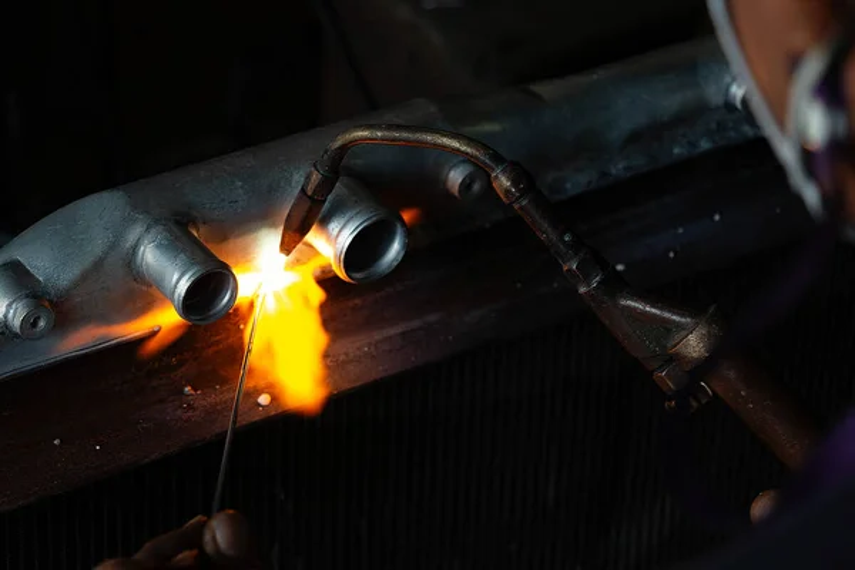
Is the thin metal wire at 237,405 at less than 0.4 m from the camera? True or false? false
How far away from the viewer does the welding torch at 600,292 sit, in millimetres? 779 mm
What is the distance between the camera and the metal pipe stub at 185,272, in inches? 32.2 in
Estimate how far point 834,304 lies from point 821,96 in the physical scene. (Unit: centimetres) 56.2 cm
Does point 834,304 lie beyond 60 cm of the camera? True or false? true
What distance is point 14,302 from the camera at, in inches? 32.2 in
